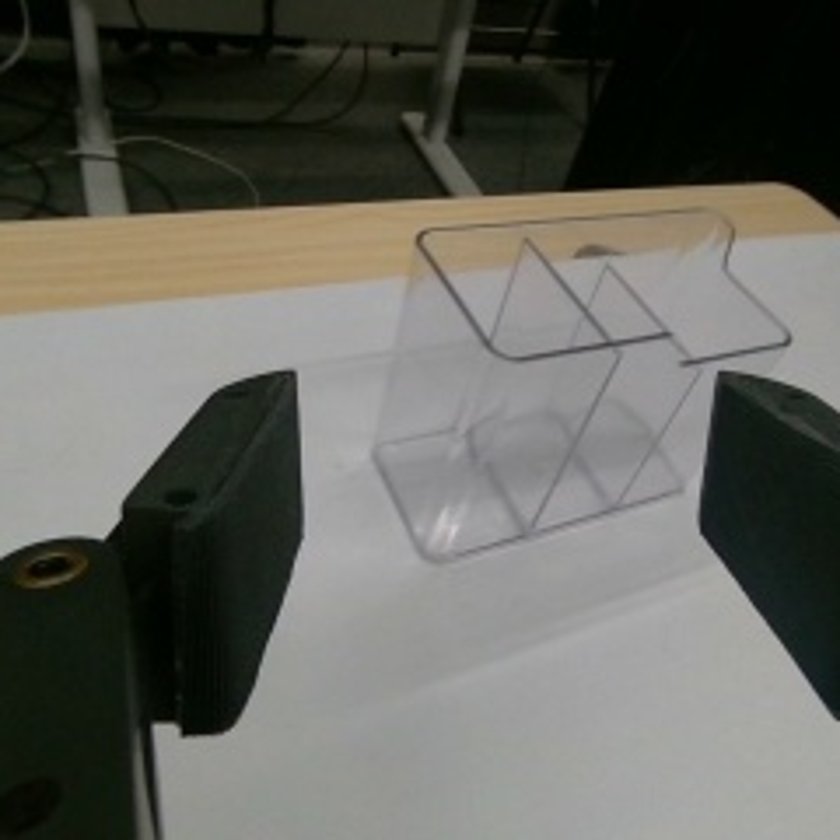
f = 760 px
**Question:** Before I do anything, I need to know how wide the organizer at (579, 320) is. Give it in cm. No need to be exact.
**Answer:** 14 centimeters

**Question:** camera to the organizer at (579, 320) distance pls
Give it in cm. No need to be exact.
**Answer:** 26 centimeters

